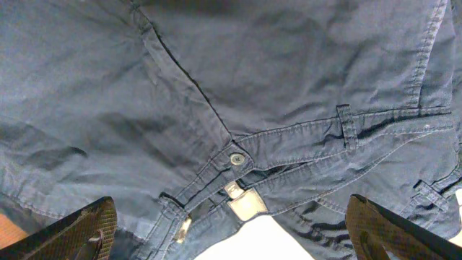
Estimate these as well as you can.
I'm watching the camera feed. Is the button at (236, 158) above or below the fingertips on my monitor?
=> The button at (236, 158) appears above the fingertips in the photo.
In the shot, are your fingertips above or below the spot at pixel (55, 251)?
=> The fingertips appear above the spot at pixel (55, 251) in the shot.
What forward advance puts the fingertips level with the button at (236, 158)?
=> 15.2 centimeters ahead.
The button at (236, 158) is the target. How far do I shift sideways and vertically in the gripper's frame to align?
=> The gripper should go 0.7 centimeters right and 6.7 centimeters down.
